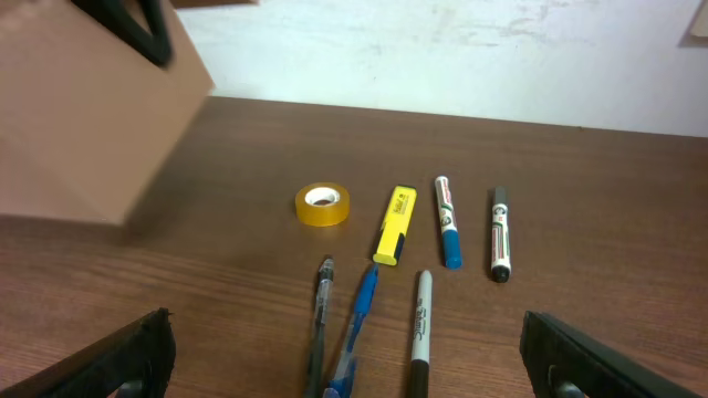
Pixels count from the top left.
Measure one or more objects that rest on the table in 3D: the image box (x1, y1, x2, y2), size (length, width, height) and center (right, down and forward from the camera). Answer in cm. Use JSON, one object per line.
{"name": "yellow box", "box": [373, 186, 417, 265], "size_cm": [10.5, 2.5, 1.5], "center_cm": [4.3, 2.5, 36.1]}

